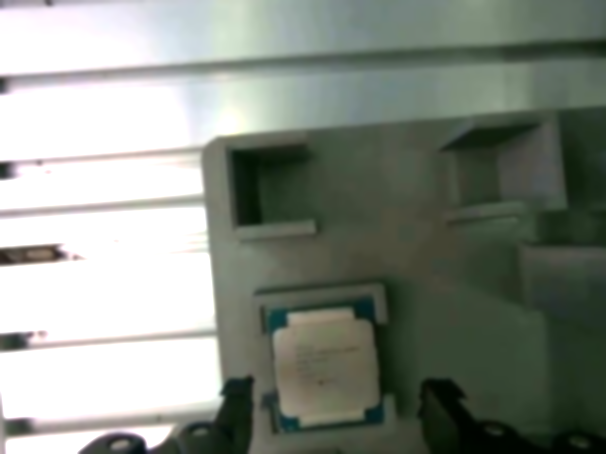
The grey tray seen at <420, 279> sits 18.9 centimeters from the camera.
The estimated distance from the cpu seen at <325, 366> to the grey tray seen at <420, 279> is 5.8 centimeters.
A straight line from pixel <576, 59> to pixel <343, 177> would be 12.9 centimeters long.
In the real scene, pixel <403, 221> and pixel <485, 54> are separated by 9.0 centimeters, point to point.
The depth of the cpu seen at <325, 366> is 17.4 centimeters.
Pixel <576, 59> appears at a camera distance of 19.7 centimeters.
